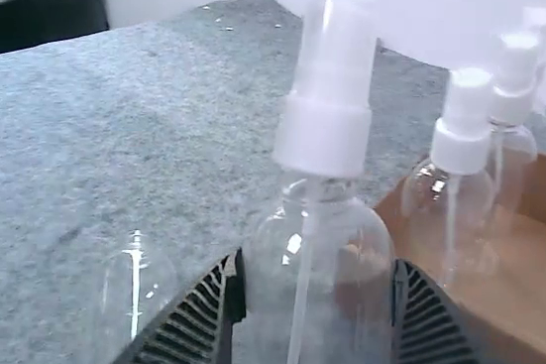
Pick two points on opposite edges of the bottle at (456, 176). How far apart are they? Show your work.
Actual size ≈ 3.6 cm
Opposite edges: (413, 169), (492, 183)
Size in pixels = √((492 − 413)² + (183 − 169)²) = 80 px
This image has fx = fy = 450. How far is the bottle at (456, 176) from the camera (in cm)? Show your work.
Distance = focal length × actual size / size in pixels = 450 × 3.6 / 80 = 20.2 cm
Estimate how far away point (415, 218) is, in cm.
20.9
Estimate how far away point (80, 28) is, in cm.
100.1
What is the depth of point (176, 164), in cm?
35.4
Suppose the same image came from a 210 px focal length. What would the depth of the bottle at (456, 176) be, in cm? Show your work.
Distance = focal length × actual size / size in pixels = 210 × 3.6 / 80 = 9.4 cm
